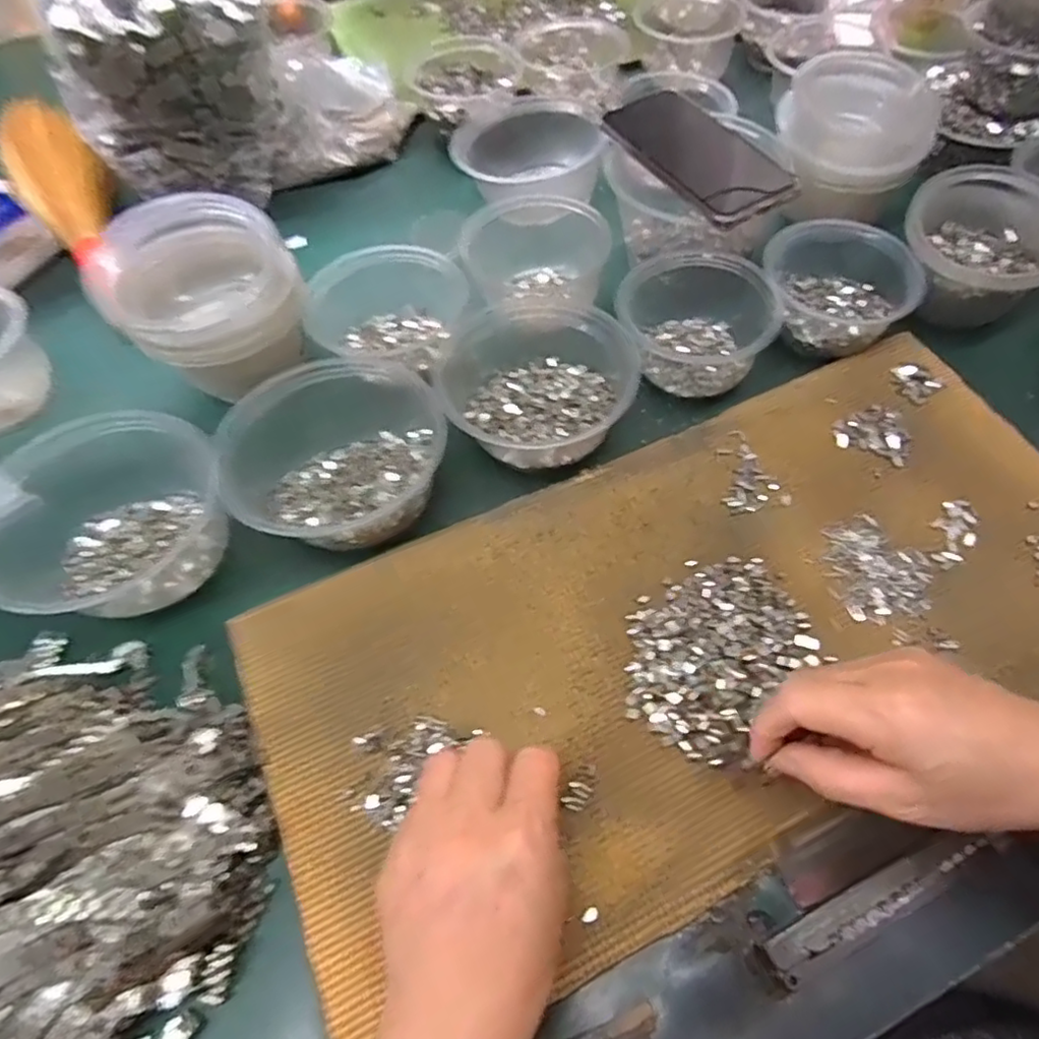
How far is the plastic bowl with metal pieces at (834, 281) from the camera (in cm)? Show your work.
Edge pixels: (768, 279), (926, 279)
Actual span: about 12.2 cm
Apparent span = 926 - 768 = 158 px
Focal length: about 640 px
Depth = focal length * actual span / apparent span = 640 * 12.2 / 158 = 49.4 cm
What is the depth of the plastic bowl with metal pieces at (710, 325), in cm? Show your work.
Edge pixels: (615, 313), (784, 313)
Actual span: about 12.4 cm
Apparent span = 784 - 615 = 169 px
Depth = focal length * actual span / apparent span = 640 * 12.4 / 169 = 47.0 cm
